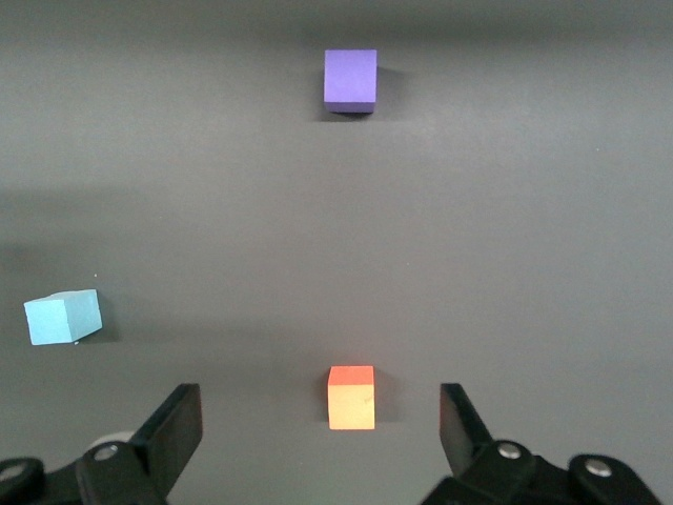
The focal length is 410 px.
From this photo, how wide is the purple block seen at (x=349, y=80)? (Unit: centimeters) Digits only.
6.3
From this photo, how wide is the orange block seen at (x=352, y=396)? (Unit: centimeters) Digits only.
6.2
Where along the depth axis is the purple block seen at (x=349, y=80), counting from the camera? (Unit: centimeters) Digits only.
48.3
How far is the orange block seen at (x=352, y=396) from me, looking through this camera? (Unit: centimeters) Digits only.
53.4
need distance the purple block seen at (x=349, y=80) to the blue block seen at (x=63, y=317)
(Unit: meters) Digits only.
0.481
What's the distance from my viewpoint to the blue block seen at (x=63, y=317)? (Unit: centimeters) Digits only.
53.7
